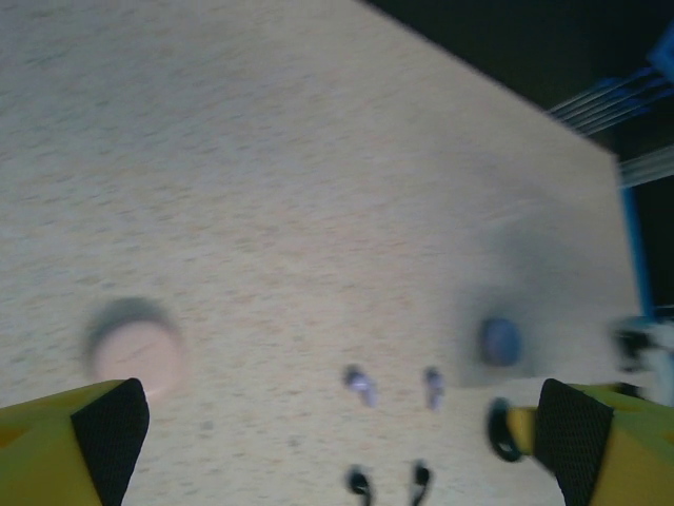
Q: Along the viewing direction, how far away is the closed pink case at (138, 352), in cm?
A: 22.7 centimeters
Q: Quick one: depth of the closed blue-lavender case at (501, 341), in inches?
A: 16.3 inches
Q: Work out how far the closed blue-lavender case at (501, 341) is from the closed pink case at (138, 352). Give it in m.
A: 0.337 meters
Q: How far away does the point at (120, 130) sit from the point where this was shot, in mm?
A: 264 millimeters
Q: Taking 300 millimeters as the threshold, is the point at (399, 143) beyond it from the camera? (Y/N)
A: Y
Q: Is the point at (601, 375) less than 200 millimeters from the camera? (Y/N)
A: N
